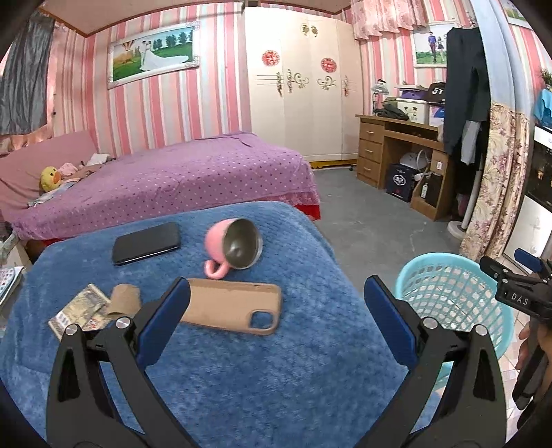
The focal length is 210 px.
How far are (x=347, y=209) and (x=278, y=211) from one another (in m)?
1.284

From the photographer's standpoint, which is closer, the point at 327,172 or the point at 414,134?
the point at 414,134

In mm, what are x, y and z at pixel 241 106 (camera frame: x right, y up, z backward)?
(-469, 1538, -2598)

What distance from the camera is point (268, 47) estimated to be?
1821 mm

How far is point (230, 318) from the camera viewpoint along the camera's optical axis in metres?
0.243

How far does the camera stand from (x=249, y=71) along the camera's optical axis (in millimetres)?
1904

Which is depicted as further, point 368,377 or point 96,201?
point 96,201

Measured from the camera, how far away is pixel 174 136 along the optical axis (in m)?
2.484

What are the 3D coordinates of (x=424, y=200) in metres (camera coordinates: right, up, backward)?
(1.264, 0.164, -1.484)

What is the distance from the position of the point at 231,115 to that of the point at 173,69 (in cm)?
108.4

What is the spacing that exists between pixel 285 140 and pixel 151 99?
6.197 ft

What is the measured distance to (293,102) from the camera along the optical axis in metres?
2.213

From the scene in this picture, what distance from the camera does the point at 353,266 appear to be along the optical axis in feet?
3.428

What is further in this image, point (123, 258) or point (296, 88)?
point (296, 88)

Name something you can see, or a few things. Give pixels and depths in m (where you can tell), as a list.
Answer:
- purple bed (166, 183): 0.923 m
- wooden desk (397, 155): 1.826 m
- flowered curtain (497, 186)
- printed wrapper (81, 312)
- black phone (147, 243): 0.366 m
- brown cardboard scrap (126, 300): 0.228 m

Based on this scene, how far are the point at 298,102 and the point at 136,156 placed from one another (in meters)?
1.936

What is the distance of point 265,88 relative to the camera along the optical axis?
2.048 metres

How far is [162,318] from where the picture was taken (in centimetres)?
7.6
